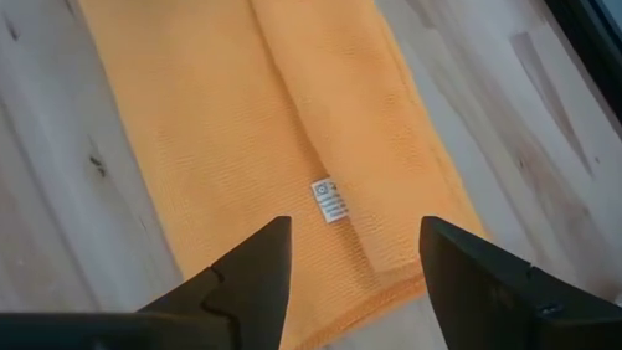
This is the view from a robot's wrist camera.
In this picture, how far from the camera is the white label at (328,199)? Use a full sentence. Relative to the camera, the white label at (328,199) sits at a depth of 19.2 cm.
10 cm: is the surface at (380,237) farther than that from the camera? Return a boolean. True
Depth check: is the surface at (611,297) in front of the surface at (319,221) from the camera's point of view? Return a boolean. False
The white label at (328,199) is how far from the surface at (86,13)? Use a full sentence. The vector from the surface at (86,13) to the white label at (328,199) has a length of 14.9 cm.
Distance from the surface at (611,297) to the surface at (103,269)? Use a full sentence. The direct distance between the surface at (103,269) and the surface at (611,297) works out to 27.5 cm.
